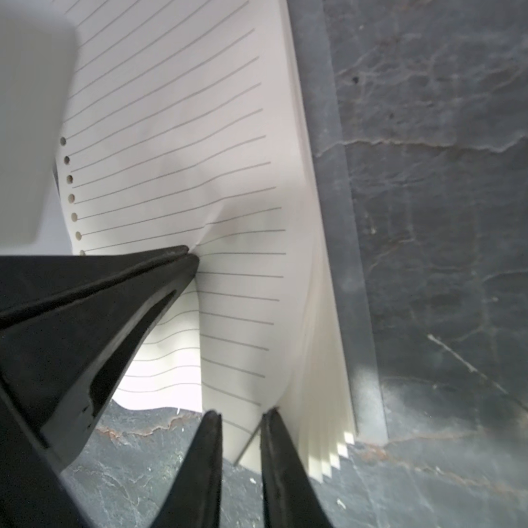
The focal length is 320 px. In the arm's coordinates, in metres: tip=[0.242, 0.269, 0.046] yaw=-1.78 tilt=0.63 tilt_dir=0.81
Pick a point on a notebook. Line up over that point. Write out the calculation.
Notebook: pixel (185, 153)
Going straight down, the gripper lands at: (288, 372)
Gap right in the image ≈ -0.047 m
Gap up in the image ≈ 0.078 m
Image right, in the arm's axes = (cos(yaw), sin(yaw)) = (cos(-1.78), sin(-1.78)) = (-0.208, -0.978)
Image up, in the arm's axes = (-sin(yaw), cos(yaw)) = (0.978, -0.208)
Move = gap right * image right + gap up * image up = -0.047 * (-0.208, -0.978) + 0.078 * (0.978, -0.208) = (0.086, 0.030) m
New position = tip + move = (0.242, 0.269) + (0.086, 0.030) = (0.328, 0.299) m
Distance to move = sqrt(0.086^2 + 0.030^2) = 0.091 m
Lined up before the move (within 0.02 m)? 0.091 >= 0.02, so no
